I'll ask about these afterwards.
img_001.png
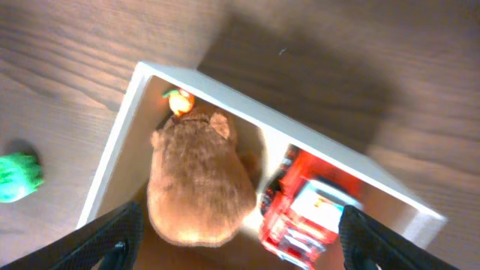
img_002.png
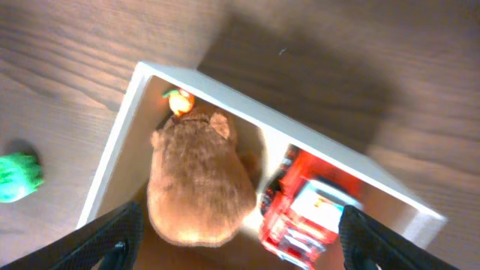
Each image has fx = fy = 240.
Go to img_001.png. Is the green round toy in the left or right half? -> left
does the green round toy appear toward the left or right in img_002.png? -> left
